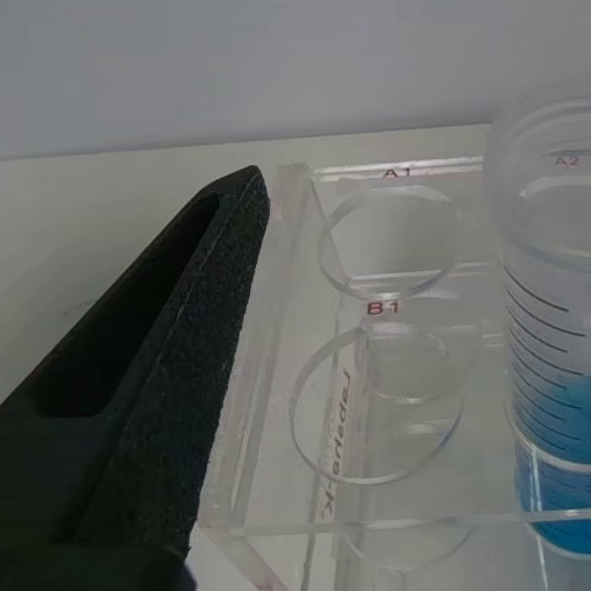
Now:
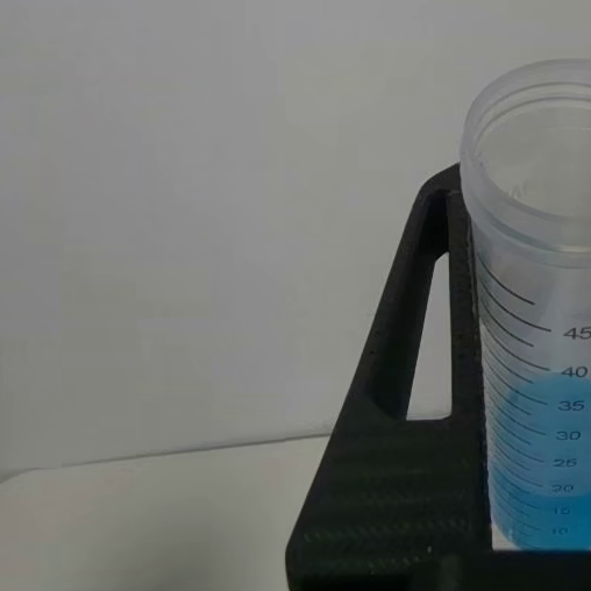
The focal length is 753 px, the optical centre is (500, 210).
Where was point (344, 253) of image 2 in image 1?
out of view
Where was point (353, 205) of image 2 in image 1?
out of view
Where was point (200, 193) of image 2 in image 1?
out of view
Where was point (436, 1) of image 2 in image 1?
out of view
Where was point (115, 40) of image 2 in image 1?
out of view
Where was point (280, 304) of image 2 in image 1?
out of view
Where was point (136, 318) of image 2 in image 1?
out of view
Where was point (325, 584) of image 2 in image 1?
on the gripper
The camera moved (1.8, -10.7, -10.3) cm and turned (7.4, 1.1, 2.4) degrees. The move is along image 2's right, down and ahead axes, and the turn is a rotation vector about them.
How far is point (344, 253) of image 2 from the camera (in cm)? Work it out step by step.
In image 1: out of view, so can't triangulate
Estimated depth ~ 31.9 cm
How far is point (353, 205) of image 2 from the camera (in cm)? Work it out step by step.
In image 1: out of view, so can't triangulate
Estimated depth ~ 30.3 cm
